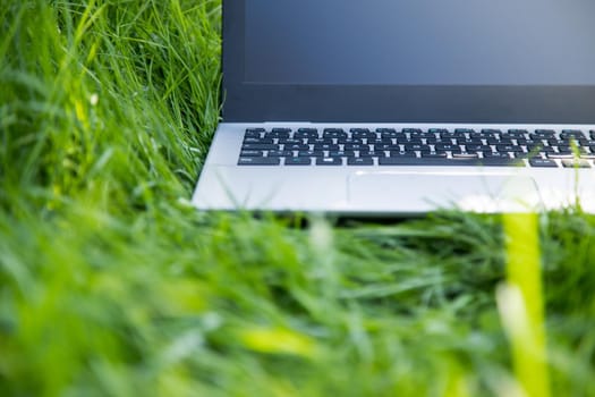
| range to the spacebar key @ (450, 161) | 0.838 m. |
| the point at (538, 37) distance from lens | 0.900 m. |
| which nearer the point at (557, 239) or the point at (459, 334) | The point at (459, 334). |
